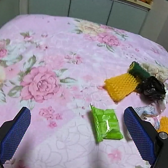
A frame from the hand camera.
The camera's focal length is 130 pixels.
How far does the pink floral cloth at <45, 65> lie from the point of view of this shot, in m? 0.261 meters
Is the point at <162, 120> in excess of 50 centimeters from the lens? no
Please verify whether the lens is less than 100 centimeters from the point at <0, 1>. yes
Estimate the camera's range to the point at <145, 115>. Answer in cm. 21.0 centimeters
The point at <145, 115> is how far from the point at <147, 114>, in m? 0.004 meters
